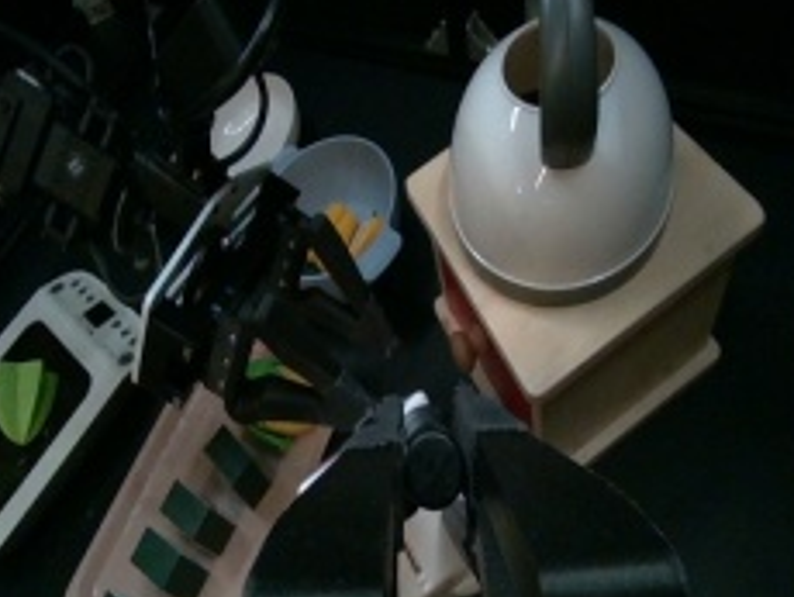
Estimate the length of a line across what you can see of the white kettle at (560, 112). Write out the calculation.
Real size: about 10.2 cm
Opposite edges: (460, 112), (667, 112)
Size in pixels = 667 - 460 = 207 px
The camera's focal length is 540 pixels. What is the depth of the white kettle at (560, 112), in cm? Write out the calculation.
Depth = focal length * real size / size in pixels = 540 * 10.2 / 207 = 26.6 cm
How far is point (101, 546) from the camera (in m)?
0.406
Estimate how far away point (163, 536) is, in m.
0.367
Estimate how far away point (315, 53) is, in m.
0.640
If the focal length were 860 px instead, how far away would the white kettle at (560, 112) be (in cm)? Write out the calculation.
Depth = focal length * real size / size in pixels = 860 * 10.2 / 207 = 42.4 cm
